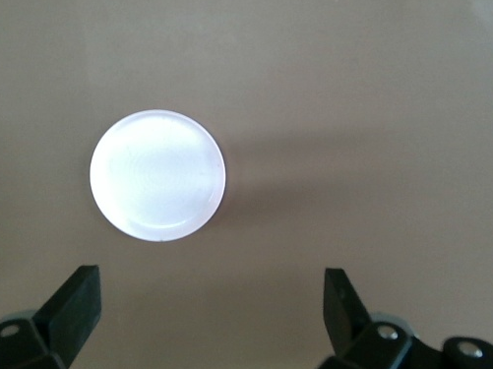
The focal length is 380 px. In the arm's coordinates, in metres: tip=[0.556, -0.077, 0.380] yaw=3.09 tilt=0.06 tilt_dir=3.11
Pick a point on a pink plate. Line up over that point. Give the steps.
Pink plate: pixel (158, 175)
Where the gripper would land: (216, 151)
Error right in the picture ≈ -0.082 m
Error up in the picture ≈ -0.034 m
Picture right, in the arm's axes = (cos(yaw), sin(yaw)) = (cos(3.09), sin(3.09)) = (-0.999, 0.052)
Picture up, in the arm's axes = (-sin(yaw), cos(yaw)) = (-0.052, -0.999)
Move = error right × picture right + error up × picture up = -0.082 × (-0.999, 0.052) + (-0.034) × (-0.052, -0.999) = (0.084, 0.030) m
New position = tip + move = (0.556, -0.077) + (0.084, 0.030) = (0.640, -0.047) m
Distance to move = √(0.084² + 0.030²) = 0.089 m
Lined up to begin with (within 0.02 m)? 0.089 ≥ 0.02, so no
